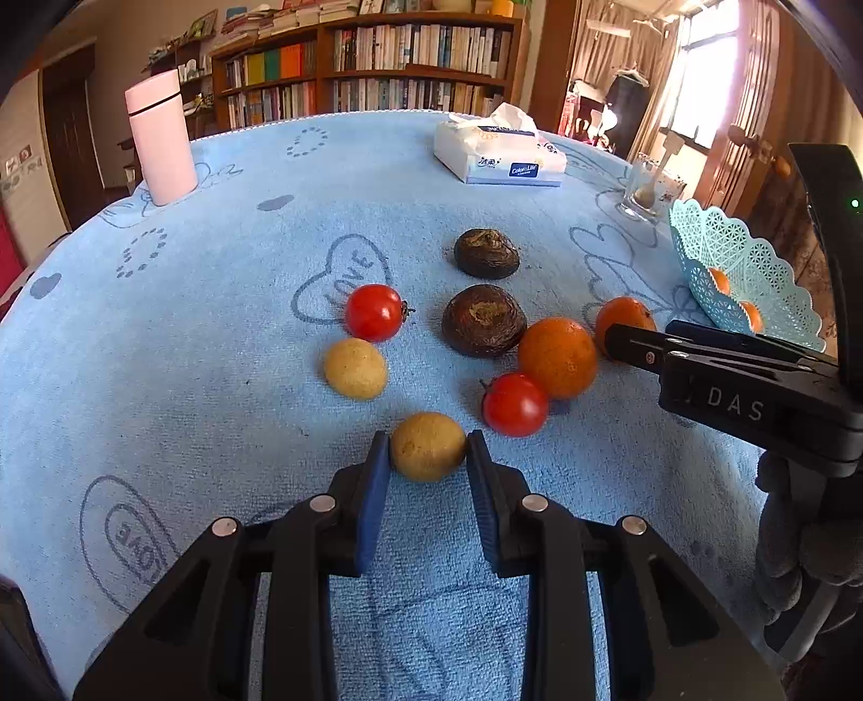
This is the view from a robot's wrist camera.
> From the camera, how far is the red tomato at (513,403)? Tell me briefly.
Looks like 128 mm.
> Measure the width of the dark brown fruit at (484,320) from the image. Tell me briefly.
Somewhere near 40 mm.
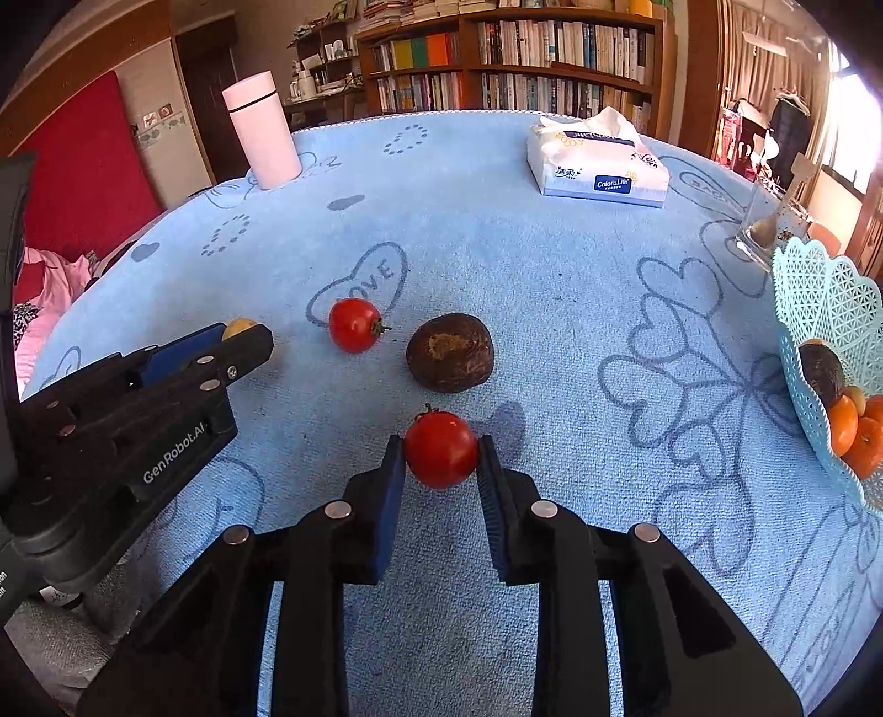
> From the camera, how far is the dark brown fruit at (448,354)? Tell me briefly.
Looks like 148 mm.
